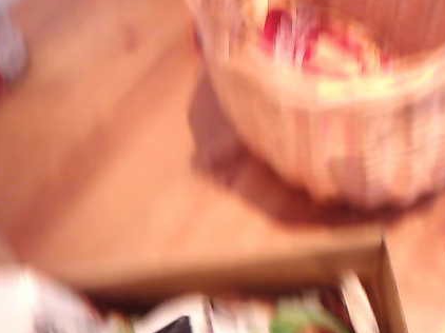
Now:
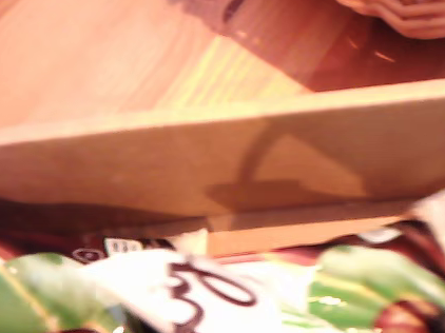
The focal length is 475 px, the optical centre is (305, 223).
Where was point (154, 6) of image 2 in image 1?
[187, 177]
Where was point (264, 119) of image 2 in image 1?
[242, 256]
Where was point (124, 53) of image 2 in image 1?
[170, 205]
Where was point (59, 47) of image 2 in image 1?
[132, 201]
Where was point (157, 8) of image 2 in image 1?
[189, 179]
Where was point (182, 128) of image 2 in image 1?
[205, 260]
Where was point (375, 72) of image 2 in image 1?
[310, 216]
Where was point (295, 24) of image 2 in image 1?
[266, 188]
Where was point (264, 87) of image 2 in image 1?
[248, 225]
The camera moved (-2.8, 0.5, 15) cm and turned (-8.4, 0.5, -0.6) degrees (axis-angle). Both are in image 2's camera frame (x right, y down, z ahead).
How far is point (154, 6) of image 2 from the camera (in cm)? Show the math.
In image 1: (187, 177)
Lens distortion: small
With the camera's turn undone = (187, 177) rotated by (8.4, -0.5, 0.6) degrees = (180, 104)
Shift in y = 104 - 6 = 98 px
Pixels from centre = 104 - 223 = -119 px
Depth = (focal length * move down - pixels from centre * move ahead) / shift = (475 * 0.5 - (-119) * 15) / 98 = (237.5 - (-1785)) / 98 = 2022.5 / 98 = 20.6 cm
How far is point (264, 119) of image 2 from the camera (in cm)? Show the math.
In image 1: (242, 256)
Lens distortion: small
With the camera's turn undone = (242, 256) rotated by (8.4, -0.5, 0.6) degrees = (238, 186)
Shift in y = 186 - 119 = 67 px
Pixels from centre = 186 - 223 = -37 px
Depth = (focal length * move down - pixels from centre * move ahead) / shift = (475 * 0.5 - (-37) * 15) / 67 = (237.5 - (-555)) / 67 = 792.5 / 67 = 11.8 cm
